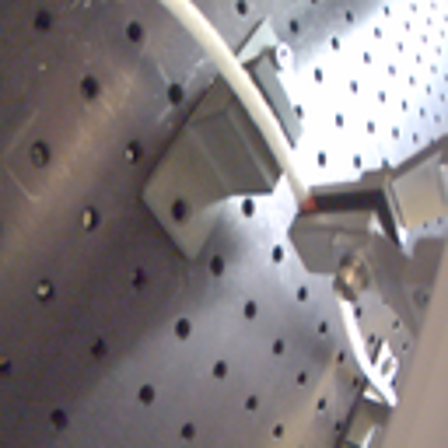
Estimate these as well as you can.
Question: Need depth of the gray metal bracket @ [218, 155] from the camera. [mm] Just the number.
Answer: 139

